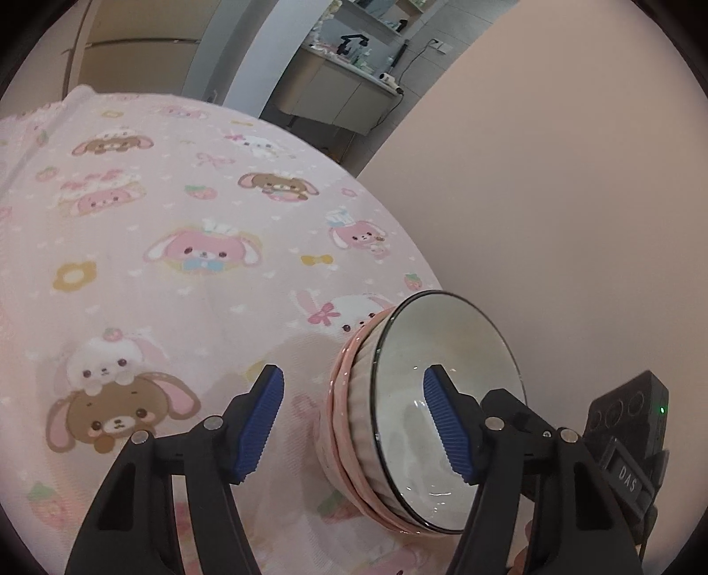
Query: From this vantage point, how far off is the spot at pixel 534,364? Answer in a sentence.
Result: The camera is separated from the spot at pixel 534,364 by 37.8 centimeters.
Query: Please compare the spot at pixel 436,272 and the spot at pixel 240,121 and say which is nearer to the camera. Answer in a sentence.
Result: The spot at pixel 436,272 and the spot at pixel 240,121 differ in depth, and the closer of them is the spot at pixel 240,121.
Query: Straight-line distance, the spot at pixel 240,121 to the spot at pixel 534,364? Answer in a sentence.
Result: As the crow flies, the spot at pixel 240,121 to the spot at pixel 534,364 is 60.4 centimeters.
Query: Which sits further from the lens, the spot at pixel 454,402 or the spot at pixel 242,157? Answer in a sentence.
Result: Of the spot at pixel 242,157 and the spot at pixel 454,402, the camera is farther from the spot at pixel 242,157.
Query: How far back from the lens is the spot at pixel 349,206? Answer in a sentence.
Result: The camera is separated from the spot at pixel 349,206 by 32.1 centimeters.
